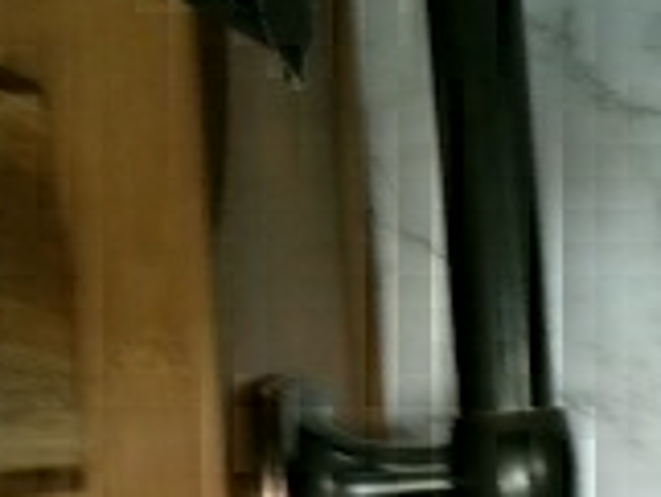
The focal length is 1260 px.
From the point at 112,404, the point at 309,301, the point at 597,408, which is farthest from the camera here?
the point at 597,408

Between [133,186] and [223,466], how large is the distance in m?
0.056

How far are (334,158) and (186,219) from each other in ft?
0.341

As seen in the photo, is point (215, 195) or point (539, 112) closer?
point (215, 195)

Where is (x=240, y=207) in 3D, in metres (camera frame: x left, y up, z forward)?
(0.018, 0.008, 0.259)

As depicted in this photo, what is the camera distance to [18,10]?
0.829 feet

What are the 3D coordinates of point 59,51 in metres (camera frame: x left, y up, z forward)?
(0.052, 0.038, 0.249)

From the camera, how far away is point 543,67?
0.350 meters

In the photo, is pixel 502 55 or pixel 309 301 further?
pixel 309 301

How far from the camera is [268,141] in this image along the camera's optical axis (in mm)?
283

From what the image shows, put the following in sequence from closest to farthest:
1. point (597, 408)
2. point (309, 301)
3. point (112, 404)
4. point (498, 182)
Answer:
point (112, 404) → point (498, 182) → point (309, 301) → point (597, 408)

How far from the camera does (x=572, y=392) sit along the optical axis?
0.340 m

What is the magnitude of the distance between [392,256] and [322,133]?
0.157 ft

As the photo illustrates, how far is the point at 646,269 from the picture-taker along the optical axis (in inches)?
13.28

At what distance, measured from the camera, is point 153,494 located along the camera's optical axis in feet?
0.774

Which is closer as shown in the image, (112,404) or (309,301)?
(112,404)

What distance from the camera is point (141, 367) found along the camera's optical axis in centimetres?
23.9

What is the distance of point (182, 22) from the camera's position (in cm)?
24.3

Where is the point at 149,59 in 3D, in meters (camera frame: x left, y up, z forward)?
(0.034, 0.036, 0.244)

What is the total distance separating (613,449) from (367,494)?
0.097 m

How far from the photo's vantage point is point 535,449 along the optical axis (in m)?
0.257

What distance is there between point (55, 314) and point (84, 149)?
1.28 inches

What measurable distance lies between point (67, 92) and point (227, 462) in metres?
0.077
